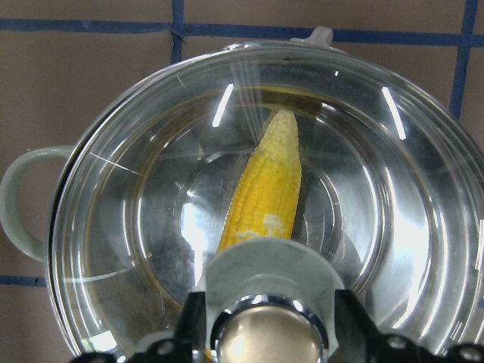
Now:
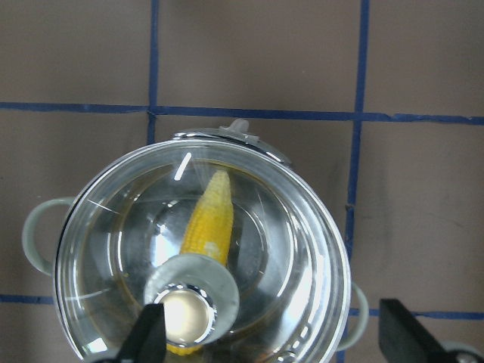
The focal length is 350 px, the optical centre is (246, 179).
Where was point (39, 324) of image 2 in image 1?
[38, 311]
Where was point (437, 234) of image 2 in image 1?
out of view
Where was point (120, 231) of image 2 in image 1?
[140, 197]
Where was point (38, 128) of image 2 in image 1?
[21, 55]
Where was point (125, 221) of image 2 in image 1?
[145, 183]
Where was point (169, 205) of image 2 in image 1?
[208, 160]
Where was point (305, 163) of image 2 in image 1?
hidden
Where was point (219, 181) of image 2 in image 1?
[284, 125]
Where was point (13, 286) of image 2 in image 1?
[3, 264]
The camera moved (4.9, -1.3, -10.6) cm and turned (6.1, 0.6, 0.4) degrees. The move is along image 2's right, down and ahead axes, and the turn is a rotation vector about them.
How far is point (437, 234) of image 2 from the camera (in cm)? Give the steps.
In image 1: out of view, so can't triangulate
Depth ~ 41.8 cm
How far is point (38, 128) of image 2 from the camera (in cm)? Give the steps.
In image 1: (21, 55)
Lens distortion: small
Without the rotation = (21, 55) rotated by (-6.1, -0.6, -0.4) degrees = (22, 96)
Shift in y = 96 - 128 = -32 px
Pixels from centre = 96 - 179 = -83 px
Depth = (focal length * move down - pixels from centre * move ahead) / shift = (350 * (-1.3) - (-83) * (-10.6)) / (-32) = (-455 - 879.8) / (-32) = -1334.8 / (-32) = 41.7 cm
